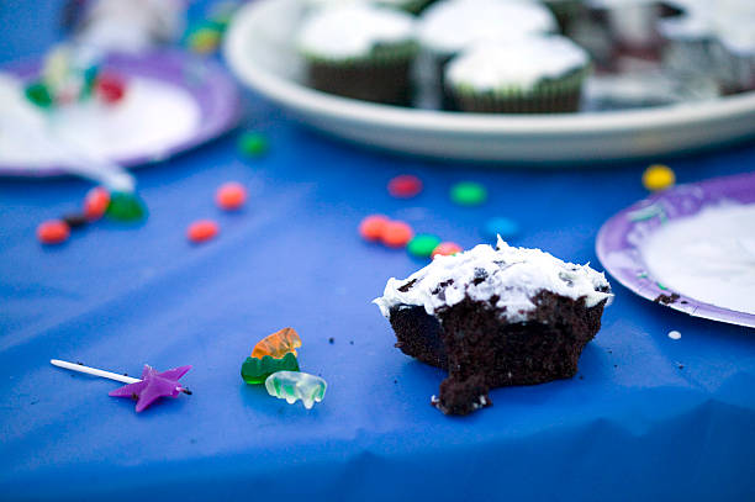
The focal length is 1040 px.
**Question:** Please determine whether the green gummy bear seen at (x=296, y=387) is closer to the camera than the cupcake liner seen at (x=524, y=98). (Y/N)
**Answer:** Y

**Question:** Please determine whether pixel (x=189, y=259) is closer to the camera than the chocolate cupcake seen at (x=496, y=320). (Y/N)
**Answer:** N

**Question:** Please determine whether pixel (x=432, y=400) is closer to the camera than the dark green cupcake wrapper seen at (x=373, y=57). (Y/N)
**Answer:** Y

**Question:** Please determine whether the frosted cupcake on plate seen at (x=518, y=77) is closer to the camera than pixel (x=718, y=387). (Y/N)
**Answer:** N

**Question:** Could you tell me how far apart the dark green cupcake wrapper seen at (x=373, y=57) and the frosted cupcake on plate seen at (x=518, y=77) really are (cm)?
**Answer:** 9.0

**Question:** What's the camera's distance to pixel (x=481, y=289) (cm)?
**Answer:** 33.5

